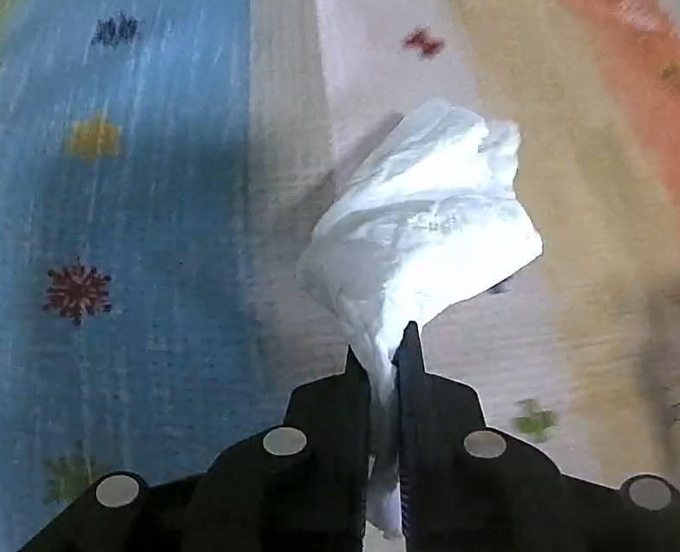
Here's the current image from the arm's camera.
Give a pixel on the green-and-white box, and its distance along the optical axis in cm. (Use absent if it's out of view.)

absent

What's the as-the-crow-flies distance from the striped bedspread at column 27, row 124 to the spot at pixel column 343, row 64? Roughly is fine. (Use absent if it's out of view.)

About 13 centimetres apart.

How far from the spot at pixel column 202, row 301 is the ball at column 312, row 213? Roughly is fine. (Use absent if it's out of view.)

absent

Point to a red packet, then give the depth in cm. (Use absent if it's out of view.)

absent

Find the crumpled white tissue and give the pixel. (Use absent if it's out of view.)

column 427, row 211

